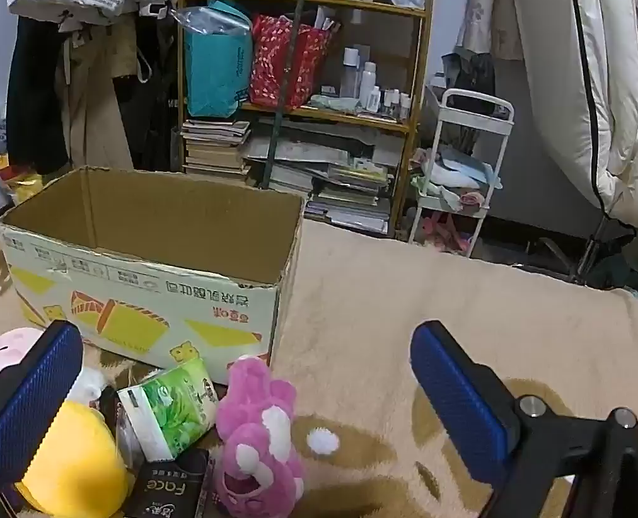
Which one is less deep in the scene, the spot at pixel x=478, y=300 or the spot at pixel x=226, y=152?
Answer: the spot at pixel x=478, y=300
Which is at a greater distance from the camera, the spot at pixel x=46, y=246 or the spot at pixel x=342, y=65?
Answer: the spot at pixel x=342, y=65
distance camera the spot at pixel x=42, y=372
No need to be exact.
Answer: 3 inches
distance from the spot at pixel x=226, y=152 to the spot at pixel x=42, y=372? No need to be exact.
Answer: 43 inches
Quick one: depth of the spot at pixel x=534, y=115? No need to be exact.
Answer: 37 inches
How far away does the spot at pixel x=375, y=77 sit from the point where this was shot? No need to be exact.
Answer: 45 inches
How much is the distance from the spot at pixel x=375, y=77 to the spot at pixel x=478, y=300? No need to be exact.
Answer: 37 inches
